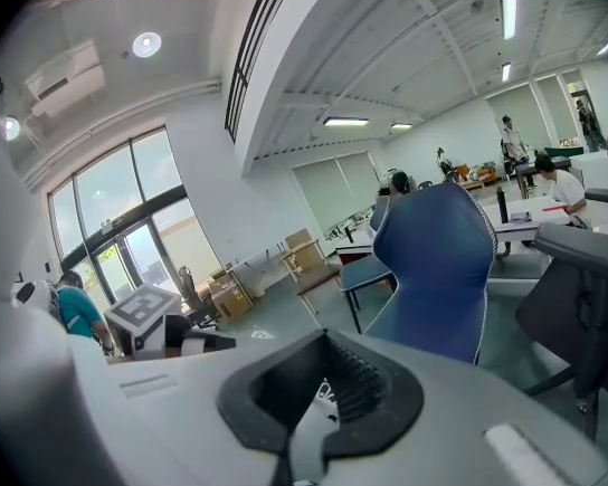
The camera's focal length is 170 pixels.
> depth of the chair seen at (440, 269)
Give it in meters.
0.47 m
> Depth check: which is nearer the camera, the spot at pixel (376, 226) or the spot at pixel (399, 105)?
The spot at pixel (376, 226)
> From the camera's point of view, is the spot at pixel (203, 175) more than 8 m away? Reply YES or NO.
NO
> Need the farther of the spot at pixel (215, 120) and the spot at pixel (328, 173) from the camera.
The spot at pixel (328, 173)
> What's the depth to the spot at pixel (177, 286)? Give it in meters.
2.98 m
